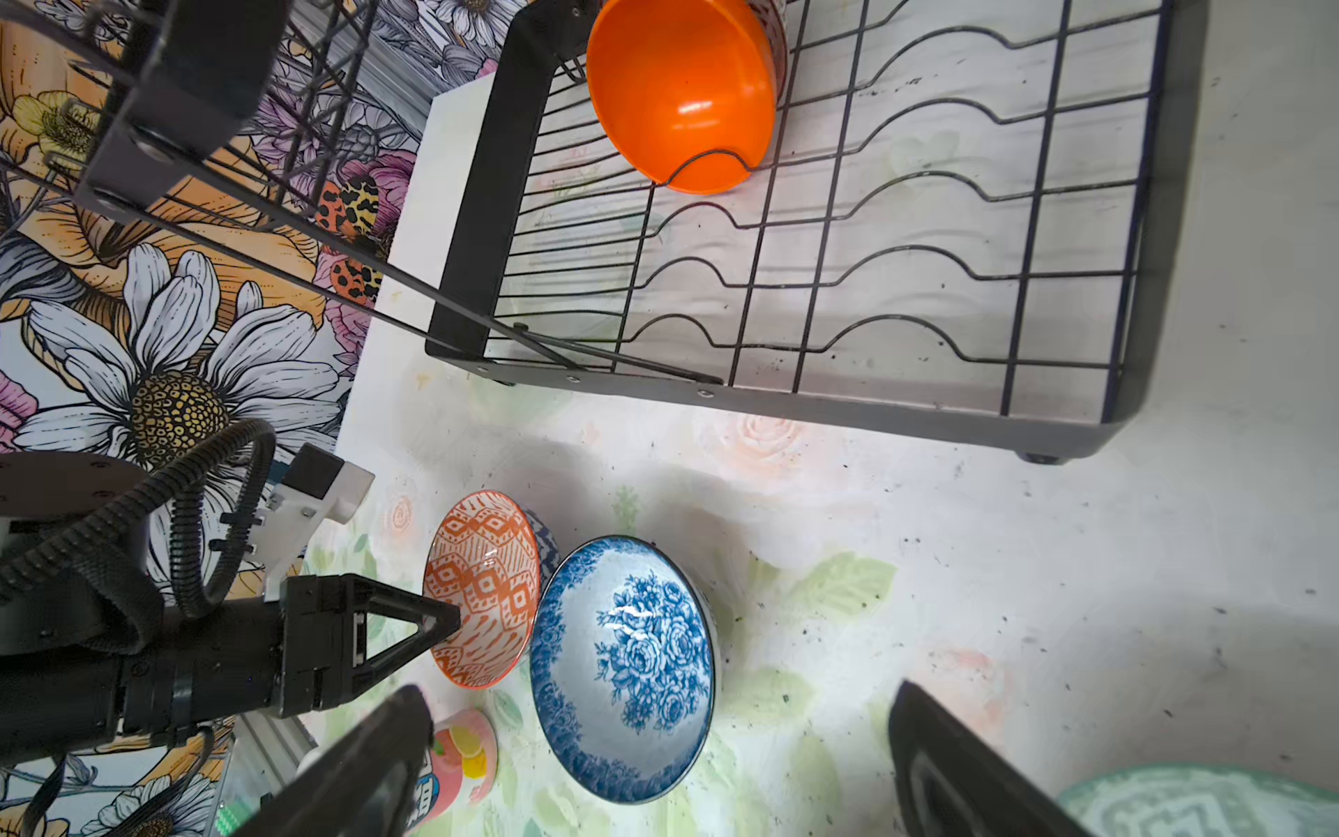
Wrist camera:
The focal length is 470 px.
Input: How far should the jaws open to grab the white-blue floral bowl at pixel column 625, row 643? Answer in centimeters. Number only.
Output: 10.4
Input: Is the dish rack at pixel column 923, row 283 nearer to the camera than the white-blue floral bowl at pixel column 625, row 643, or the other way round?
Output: dish rack
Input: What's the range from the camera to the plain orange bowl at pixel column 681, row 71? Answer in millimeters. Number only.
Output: 266
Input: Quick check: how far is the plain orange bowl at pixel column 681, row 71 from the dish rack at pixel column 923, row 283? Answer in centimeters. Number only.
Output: 17.4
